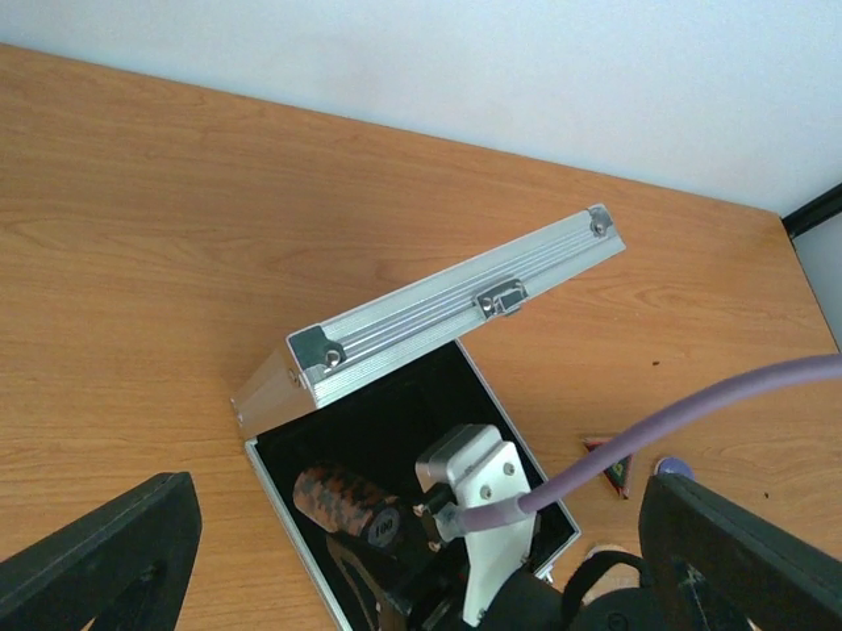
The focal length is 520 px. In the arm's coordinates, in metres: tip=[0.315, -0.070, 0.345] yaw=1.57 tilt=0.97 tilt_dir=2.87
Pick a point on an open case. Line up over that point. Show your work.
Open case: pixel (447, 309)
Where the gripper would land: (257, 567)
Error right in the picture ~ 0.047 m
Error up in the picture ~ 0.096 m
Picture right, in the arm's axes = (cos(yaw), sin(yaw)) = (cos(1.57), sin(1.57)) = (0.001, 1.000)
Picture up, in the arm's axes = (-sin(yaw), cos(yaw)) = (-1.000, 0.001)
Move = error right * picture right + error up * picture up = 0.047 * (0.001, 1.000) + 0.096 * (-1.000, 0.001) = (-0.096, 0.047) m
Target = tip + move = (0.315, -0.070) + (-0.096, 0.047) = (0.219, -0.023) m
Distance to move = sqrt((-0.096)**2 + 0.047**2) = 0.107 m
Lined up to begin with (within 0.02 m)? 0.107 >= 0.02, so no
